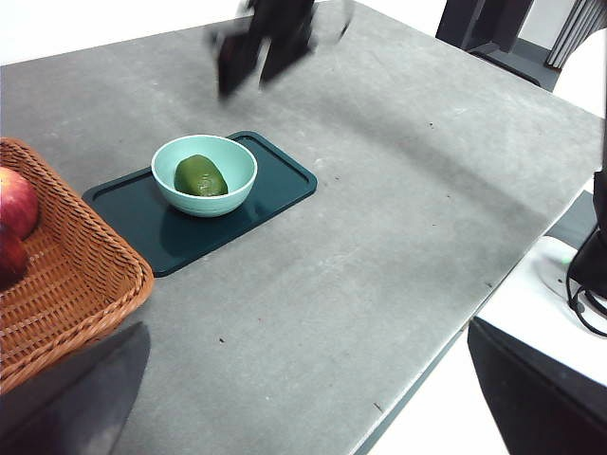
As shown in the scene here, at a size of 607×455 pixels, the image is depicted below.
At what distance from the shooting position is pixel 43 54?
0.752m

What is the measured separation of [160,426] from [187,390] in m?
0.035

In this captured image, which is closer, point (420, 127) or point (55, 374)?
point (55, 374)

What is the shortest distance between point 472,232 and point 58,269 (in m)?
0.502

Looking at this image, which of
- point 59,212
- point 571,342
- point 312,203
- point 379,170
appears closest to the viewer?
point 59,212

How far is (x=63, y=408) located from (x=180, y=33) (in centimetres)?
95.1

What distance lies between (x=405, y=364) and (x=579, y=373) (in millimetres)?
361

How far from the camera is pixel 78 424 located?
91mm

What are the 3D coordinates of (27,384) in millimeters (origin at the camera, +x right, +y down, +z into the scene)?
(-58, 32, 88)

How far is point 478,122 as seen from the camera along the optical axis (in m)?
0.812

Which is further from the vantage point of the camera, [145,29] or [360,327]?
[145,29]

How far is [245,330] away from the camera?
433 millimetres

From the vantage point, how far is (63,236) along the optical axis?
44.8 cm

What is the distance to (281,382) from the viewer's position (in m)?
0.400

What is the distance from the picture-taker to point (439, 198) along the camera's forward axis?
633 mm

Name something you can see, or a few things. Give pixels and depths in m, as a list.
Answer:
- avocado (200,176): 0.514 m

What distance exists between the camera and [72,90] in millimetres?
693

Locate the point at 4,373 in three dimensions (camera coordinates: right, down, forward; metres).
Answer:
(-0.219, 0.104, 0.308)
